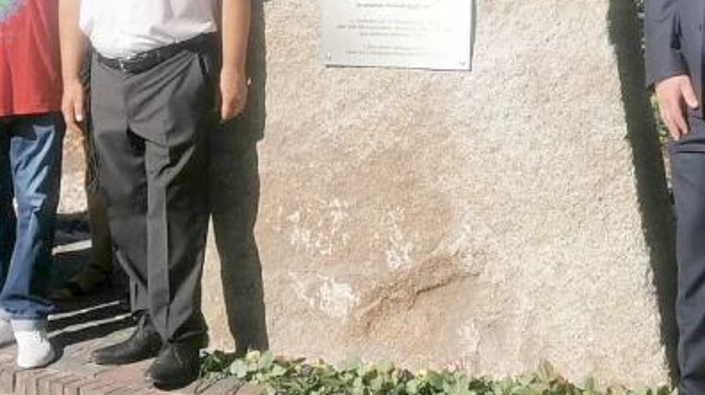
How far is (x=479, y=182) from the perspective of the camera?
5174mm

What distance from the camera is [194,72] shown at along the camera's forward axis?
5303 millimetres

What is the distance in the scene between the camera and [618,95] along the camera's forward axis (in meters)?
4.97

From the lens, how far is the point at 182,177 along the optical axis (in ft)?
17.6

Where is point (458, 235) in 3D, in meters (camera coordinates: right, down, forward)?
(0.33, 0.12, 5.23)

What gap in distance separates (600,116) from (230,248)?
4.45 ft

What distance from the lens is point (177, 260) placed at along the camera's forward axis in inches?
215

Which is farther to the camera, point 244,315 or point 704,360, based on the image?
point 244,315

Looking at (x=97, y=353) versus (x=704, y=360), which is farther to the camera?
(x=97, y=353)

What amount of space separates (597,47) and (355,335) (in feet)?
4.05

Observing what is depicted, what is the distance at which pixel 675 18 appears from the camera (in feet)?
15.4

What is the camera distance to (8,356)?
578cm

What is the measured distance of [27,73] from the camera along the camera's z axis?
5.68 m

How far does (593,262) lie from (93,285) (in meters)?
2.40

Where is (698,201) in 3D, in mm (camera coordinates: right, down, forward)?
(960, 11, 4708)

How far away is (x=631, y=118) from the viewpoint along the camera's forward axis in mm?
5023

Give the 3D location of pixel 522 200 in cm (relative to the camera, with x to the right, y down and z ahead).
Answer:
(51, 1, 512)

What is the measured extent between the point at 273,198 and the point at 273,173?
8 centimetres

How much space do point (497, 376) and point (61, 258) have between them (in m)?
2.74

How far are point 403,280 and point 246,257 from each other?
1.87 ft
